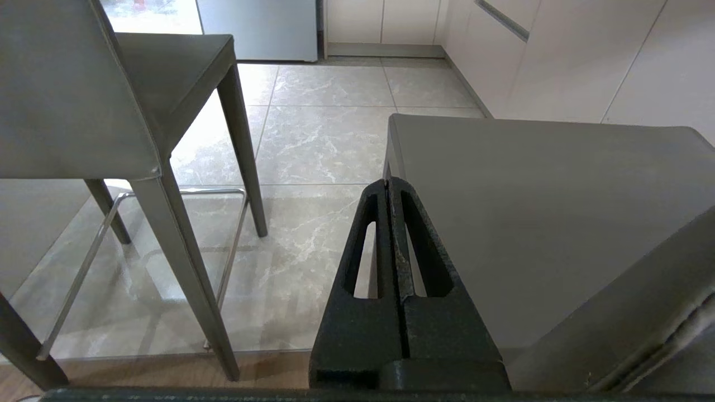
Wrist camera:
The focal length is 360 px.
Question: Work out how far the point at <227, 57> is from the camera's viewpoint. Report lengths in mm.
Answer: Somewhere near 681 millimetres.

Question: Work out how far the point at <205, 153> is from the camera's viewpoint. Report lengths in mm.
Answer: Somewhere near 1403 millimetres.

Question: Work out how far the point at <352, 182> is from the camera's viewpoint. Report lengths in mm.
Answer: Somewhere near 1301 millimetres.

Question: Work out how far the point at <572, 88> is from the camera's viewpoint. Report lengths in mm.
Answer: Somewhere near 1010 millimetres.

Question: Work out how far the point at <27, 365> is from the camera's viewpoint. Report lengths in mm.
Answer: Somewhere near 644 millimetres.

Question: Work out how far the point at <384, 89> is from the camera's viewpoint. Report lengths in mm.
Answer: Somewhere near 1890 millimetres.

